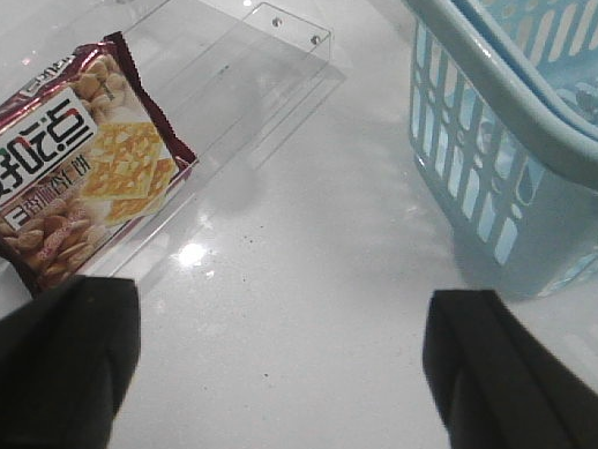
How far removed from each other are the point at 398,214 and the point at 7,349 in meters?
0.37

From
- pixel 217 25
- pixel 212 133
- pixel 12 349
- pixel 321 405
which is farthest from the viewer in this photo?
pixel 217 25

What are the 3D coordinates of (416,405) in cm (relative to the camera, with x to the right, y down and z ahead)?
(7.1, 11.0, 35.5)

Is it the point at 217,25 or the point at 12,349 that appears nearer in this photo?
the point at 12,349

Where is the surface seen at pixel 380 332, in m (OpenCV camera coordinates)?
(0.054, 0.071, 0.380)

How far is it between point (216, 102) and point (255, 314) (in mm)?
205

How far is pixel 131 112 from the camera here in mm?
373

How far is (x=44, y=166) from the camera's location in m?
0.34

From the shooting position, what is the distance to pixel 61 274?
1.228 feet

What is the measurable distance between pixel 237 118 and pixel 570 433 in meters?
0.43

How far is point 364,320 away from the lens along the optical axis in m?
0.38

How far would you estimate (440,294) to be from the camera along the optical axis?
0.11m

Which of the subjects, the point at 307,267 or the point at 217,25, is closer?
the point at 307,267

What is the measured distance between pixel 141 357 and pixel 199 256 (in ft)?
0.26

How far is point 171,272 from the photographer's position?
1.338ft

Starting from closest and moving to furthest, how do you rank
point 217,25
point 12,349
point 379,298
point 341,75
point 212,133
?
point 12,349 → point 379,298 → point 212,133 → point 341,75 → point 217,25

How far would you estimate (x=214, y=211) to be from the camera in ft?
1.43

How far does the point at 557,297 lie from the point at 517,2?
0.21 metres

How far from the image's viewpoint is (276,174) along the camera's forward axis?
0.45 metres

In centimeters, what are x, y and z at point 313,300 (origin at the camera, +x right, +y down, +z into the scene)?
(1.0, 5.2, 39.3)

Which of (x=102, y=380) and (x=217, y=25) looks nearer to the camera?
(x=102, y=380)

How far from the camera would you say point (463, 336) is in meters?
0.10

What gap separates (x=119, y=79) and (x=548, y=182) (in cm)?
26.0
